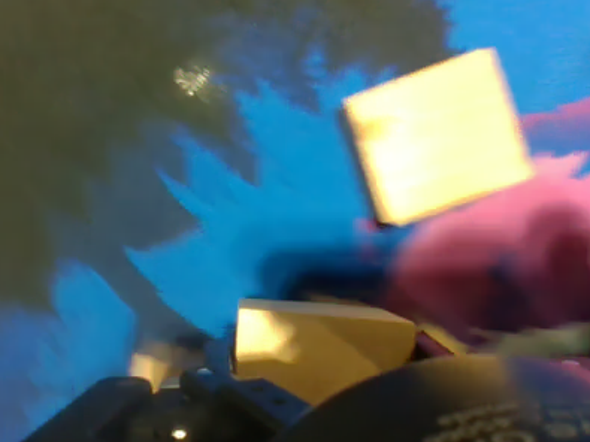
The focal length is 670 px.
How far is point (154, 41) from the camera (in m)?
0.289
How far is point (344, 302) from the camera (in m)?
0.294
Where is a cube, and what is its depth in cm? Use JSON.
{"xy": [438, 144], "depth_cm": 23.9}
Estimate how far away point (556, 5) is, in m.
0.280
